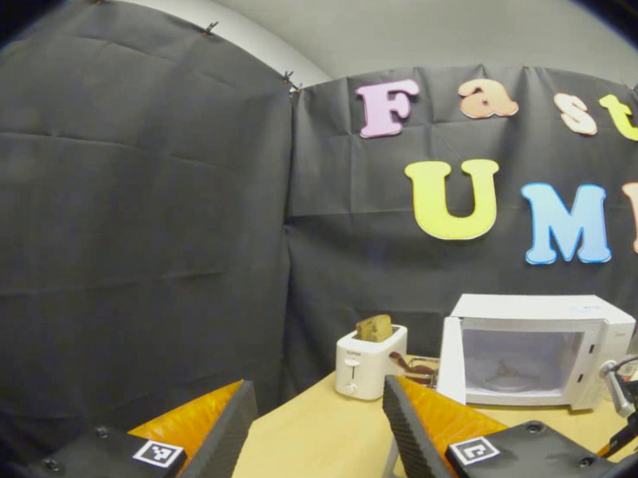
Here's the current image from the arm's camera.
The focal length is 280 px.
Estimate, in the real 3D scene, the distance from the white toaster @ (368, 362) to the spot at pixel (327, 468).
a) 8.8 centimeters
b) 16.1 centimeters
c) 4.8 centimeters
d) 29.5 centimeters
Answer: d) 29.5 centimeters
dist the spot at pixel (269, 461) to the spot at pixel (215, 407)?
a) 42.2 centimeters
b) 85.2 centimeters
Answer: a) 42.2 centimeters
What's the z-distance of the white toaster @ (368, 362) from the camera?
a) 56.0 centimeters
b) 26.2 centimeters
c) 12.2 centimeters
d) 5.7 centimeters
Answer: a) 56.0 centimeters
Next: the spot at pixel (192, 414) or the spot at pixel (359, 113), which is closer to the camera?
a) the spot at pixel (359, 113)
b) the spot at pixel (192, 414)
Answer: b) the spot at pixel (192, 414)
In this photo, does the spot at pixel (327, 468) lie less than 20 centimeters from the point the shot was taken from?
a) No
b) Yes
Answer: a) No
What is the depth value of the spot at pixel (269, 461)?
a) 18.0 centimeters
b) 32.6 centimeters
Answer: b) 32.6 centimeters
